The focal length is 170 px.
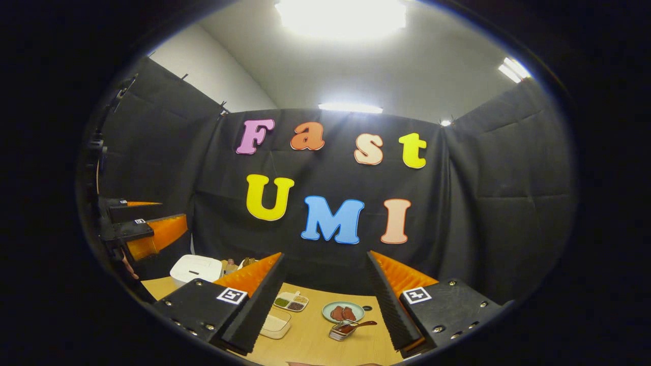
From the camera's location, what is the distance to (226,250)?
36.04 inches

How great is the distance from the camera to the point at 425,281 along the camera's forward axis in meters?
0.077

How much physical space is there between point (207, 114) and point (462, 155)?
1963mm

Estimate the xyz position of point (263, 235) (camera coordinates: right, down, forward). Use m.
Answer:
(-0.402, 0.353, 0.937)

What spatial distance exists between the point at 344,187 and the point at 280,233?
495 mm

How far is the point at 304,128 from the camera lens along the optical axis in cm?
103.9

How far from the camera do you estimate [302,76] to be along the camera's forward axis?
2.085 meters

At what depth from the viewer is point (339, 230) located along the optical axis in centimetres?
91.6

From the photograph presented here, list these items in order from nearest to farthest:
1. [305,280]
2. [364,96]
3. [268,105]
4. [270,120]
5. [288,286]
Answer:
[288,286]
[305,280]
[270,120]
[364,96]
[268,105]

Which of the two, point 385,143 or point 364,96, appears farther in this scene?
point 364,96

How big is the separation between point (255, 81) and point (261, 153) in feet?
7.813

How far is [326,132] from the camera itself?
102.6cm

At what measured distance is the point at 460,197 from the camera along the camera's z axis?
2.263 feet

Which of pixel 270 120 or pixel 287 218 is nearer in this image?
pixel 287 218

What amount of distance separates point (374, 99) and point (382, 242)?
2.734 m

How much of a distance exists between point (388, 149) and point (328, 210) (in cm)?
57.8

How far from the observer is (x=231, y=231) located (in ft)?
3.086

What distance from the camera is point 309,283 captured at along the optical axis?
0.864 metres

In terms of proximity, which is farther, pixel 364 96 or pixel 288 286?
pixel 364 96

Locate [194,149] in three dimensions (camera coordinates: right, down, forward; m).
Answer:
(-1.054, -0.332, 0.952)

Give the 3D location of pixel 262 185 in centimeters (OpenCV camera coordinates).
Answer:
(-40.3, -0.4, 97.5)

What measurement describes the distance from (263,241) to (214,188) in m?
0.560

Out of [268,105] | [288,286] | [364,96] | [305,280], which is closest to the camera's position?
[288,286]
